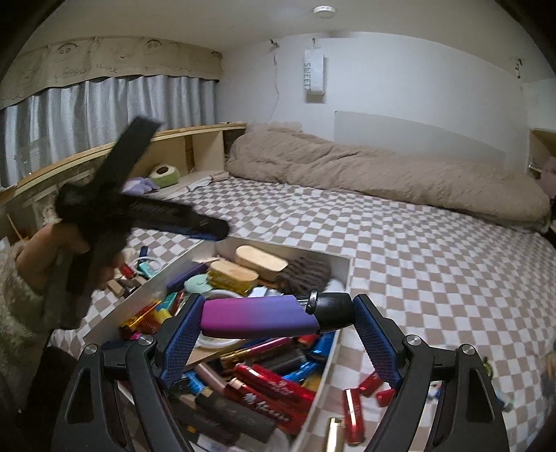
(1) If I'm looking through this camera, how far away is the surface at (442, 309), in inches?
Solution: 13 in.
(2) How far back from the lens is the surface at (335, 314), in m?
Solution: 0.10 m.
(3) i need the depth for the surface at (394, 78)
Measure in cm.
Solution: 83 cm.
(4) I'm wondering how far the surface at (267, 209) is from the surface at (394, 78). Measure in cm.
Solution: 107 cm.
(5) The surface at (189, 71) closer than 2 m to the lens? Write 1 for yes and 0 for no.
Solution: 1
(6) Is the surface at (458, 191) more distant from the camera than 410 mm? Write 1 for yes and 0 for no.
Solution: 1
